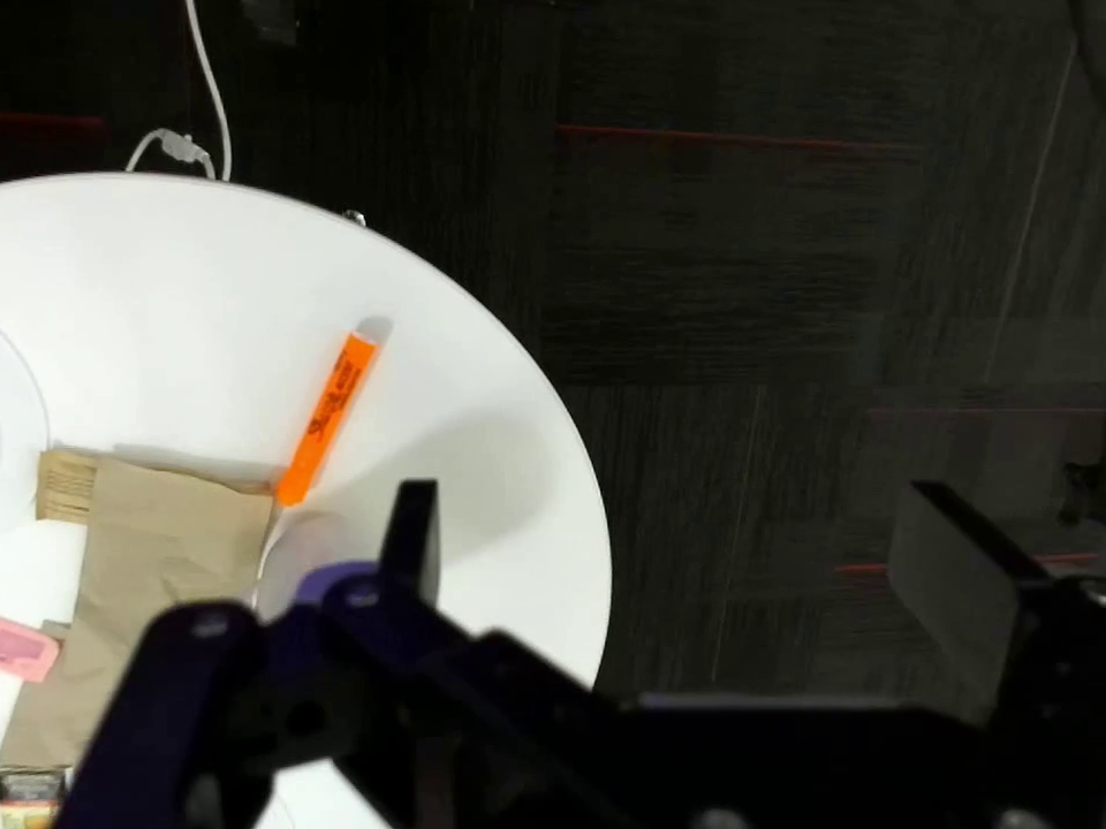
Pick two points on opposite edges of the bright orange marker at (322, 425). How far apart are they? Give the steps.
Physical span ≈ 12.3 cm
Edge pixels: (285, 506), (364, 337)
Apparent span = √((364 − 285)² + (506 − 337)²) = 187 px
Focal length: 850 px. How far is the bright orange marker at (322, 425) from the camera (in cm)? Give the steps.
Depth = focal length × physical span ÷ apparent span = 850 × 12.3 ÷ 187 = 55.9 cm
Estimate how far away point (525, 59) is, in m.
1.21
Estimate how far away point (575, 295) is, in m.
1.36
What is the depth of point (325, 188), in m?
1.23
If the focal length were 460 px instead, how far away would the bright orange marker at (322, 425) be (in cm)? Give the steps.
Depth = focal length × physical span ÷ apparent span = 460 × 12.3 ÷ 187 = 30.3 cm
